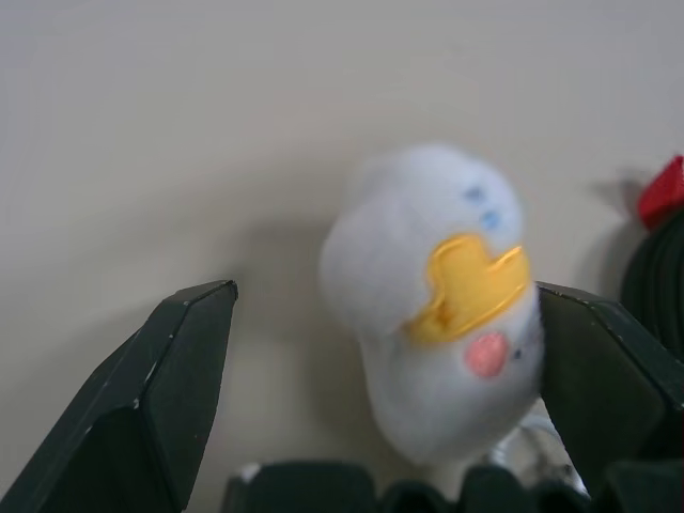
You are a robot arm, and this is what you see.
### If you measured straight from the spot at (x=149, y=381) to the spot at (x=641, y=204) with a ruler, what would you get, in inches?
My estimate is 6.3 in.

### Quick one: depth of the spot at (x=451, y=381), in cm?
That's 7.8 cm.

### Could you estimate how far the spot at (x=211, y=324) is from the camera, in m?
Depth: 0.083 m.

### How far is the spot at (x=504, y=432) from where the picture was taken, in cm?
Around 8.5 cm.

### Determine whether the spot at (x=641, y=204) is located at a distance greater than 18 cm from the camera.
No.

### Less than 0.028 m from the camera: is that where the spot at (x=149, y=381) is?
No.

